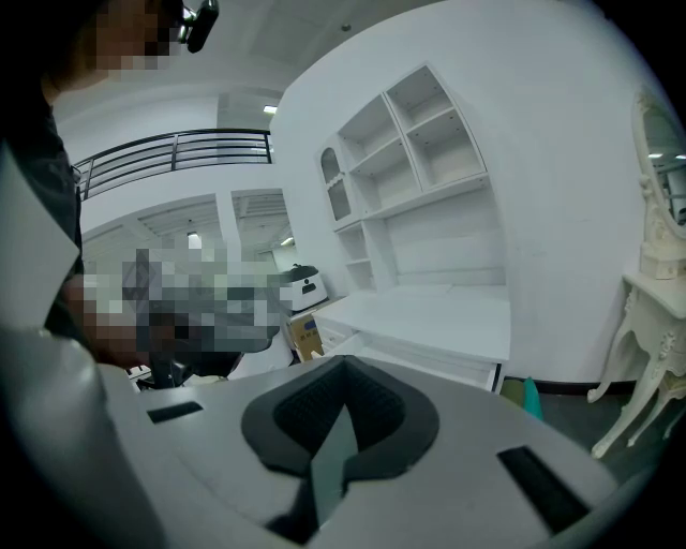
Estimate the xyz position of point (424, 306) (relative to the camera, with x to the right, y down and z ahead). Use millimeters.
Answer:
(382, 145, 716)

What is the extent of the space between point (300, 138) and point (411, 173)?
1.562 metres

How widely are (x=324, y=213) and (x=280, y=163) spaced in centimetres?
144.2

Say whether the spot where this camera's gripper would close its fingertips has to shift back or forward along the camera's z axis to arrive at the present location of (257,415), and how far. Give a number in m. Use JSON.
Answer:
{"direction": "back", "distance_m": 0.062}

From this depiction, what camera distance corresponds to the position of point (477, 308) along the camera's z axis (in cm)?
54.1

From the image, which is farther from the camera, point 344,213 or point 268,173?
point 268,173

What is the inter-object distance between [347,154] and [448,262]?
37.18 inches

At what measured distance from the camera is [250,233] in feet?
12.273

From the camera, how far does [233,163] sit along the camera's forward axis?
1.989 m

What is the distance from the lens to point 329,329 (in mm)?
919

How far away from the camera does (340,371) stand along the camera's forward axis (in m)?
0.098

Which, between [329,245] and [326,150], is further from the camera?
[329,245]

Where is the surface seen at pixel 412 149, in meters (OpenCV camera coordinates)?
(0.317, -0.593, 0.612)

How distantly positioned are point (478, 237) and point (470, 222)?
0.092m

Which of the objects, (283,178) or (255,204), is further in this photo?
(255,204)

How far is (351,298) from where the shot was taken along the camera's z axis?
45.46 inches

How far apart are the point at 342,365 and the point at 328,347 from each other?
1.000 metres

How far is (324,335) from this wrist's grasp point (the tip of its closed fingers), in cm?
95.5

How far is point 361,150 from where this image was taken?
1014 millimetres

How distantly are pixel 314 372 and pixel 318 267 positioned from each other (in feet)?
6.427

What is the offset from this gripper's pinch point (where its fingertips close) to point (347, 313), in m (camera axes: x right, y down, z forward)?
(0.024, 0.159, 0.779)

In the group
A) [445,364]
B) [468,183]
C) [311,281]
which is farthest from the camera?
[311,281]

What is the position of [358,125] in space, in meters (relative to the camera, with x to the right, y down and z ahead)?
(0.091, -0.989, 0.838)

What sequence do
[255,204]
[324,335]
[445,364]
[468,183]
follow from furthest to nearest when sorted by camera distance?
[255,204] → [324,335] → [468,183] → [445,364]

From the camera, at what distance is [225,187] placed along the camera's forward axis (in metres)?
1.769

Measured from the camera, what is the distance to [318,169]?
1.109m

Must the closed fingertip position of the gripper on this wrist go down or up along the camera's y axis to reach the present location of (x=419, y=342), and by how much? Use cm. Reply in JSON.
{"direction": "down", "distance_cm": 16.4}
